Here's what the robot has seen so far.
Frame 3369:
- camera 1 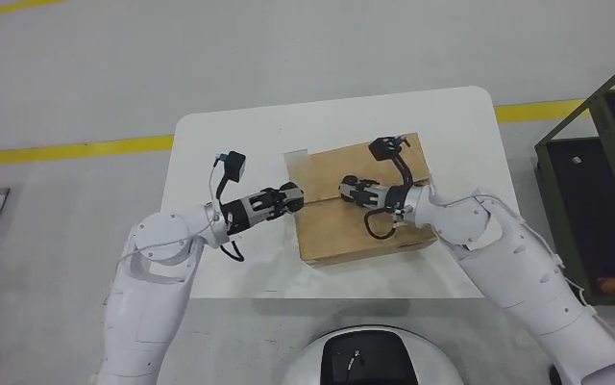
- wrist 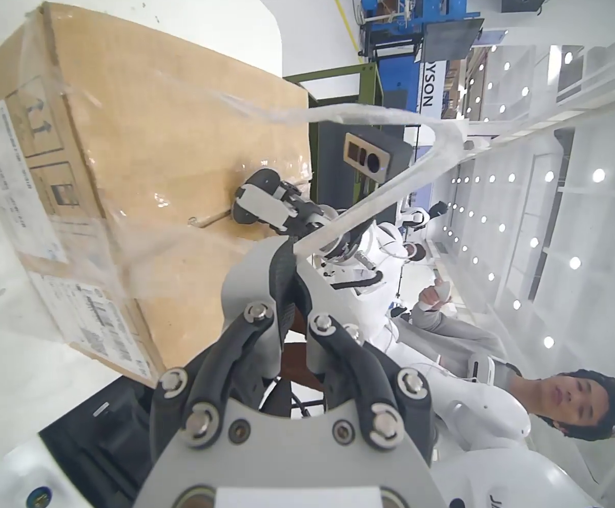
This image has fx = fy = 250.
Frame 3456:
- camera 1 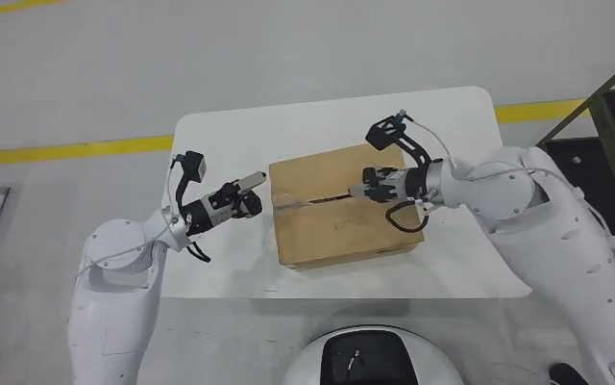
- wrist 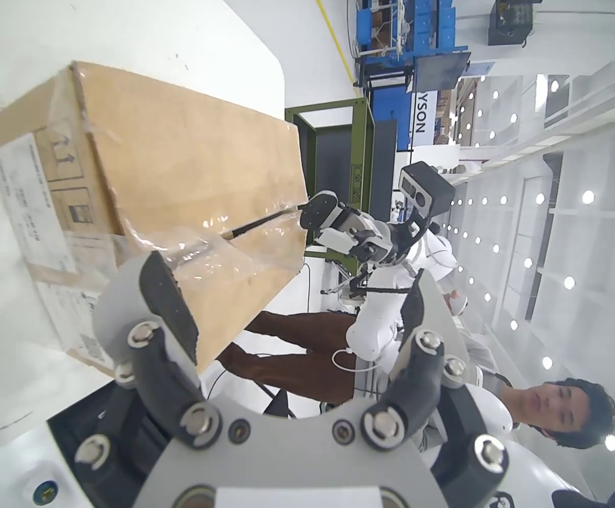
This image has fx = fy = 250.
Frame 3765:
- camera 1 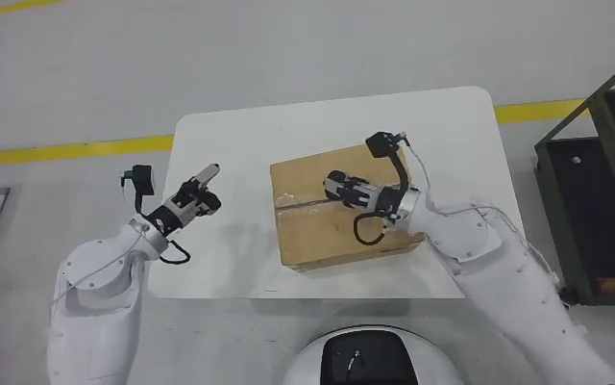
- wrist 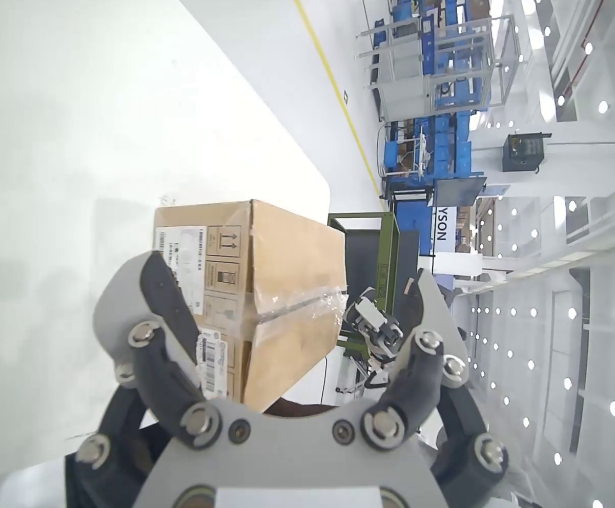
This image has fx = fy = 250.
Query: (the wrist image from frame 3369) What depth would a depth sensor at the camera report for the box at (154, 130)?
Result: The box at (154, 130) sits about 0.133 meters away.
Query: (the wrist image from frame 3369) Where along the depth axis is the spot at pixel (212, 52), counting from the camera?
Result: About 0.170 meters from the camera.
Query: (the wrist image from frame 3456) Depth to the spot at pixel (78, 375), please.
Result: About 0.256 meters.
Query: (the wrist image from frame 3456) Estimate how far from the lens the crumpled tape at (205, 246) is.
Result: Depth: 0.208 meters.
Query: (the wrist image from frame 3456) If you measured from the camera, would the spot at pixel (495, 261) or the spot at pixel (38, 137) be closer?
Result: It's the spot at pixel (38, 137).
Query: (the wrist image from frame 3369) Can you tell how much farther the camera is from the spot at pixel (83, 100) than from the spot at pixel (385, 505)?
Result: The spot at pixel (83, 100) is farther by 0.049 meters.
